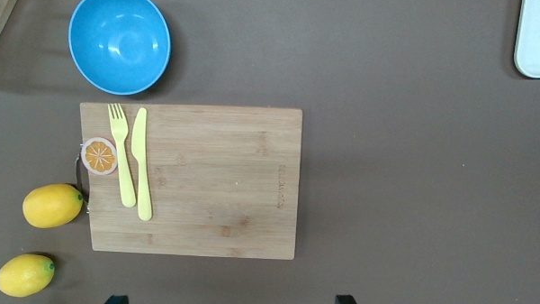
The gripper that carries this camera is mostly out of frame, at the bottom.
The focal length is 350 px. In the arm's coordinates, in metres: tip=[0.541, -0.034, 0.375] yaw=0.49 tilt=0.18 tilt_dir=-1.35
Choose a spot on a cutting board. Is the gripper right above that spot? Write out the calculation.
Cutting board: pixel (225, 162)
Going straight down, the gripper lands at: (259, 147)
Gap right in the image ≈ -0.053 m
Gap up in the image ≈ -0.023 m
Image right, in the arm's axes = (cos(yaw), sin(yaw)) = (cos(0.49), sin(0.49)) = (0.882, 0.471)
Image up, in the arm's axes = (-sin(yaw), cos(yaw)) = (-0.471, 0.882)
Move = gap right × image right + gap up × image up = -0.053 × (0.882, 0.471) + (-0.023) × (-0.471, 0.882) = (-0.036, -0.045) m
Goal = tip + move = (0.541, -0.034) + (-0.036, -0.045) = (0.505, -0.079) m
Length of the move = √((-0.036)² + (-0.045)²) = 0.058 m
Lined up (within 0.02 m)? 0.058 ≥ 0.02, so no
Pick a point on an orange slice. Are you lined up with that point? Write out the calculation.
Orange slice: pixel (99, 151)
Going straight down, the gripper lands at: (259, 147)
Gap right in the image ≈ -0.245 m
Gap up in the image ≈ -0.001 m
Image right, in the arm's axes = (cos(yaw), sin(yaw)) = (cos(0.49), sin(0.49)) = (0.882, 0.471)
Image up, in the arm's axes = (-sin(yaw), cos(yaw)) = (-0.471, 0.882)
Move = gap right × image right + gap up × image up = -0.245 × (0.882, 0.471) + (-0.001) × (-0.471, 0.882) = (-0.216, -0.116) m
Goal = tip + move = (0.541, -0.034) + (-0.216, -0.116) = (0.325, -0.150) m
Length of the move = √((-0.216)² + (-0.116)²) = 0.245 m
Lined up (within 0.02 m)? 0.245 ≥ 0.02, so no
